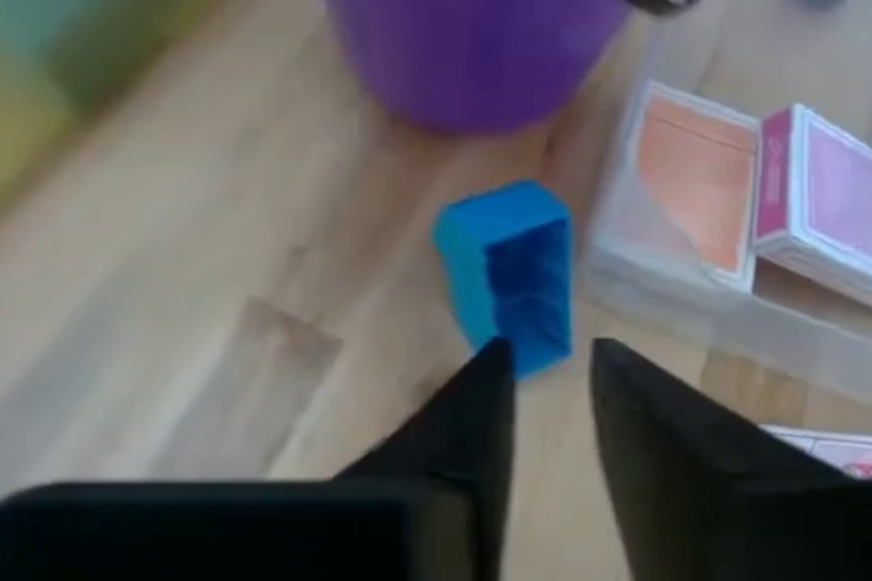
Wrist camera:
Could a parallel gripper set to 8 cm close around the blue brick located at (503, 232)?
yes
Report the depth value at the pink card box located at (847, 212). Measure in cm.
23.4 cm
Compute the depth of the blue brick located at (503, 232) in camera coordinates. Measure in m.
0.171 m
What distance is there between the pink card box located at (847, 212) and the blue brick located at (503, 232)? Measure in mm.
154 mm
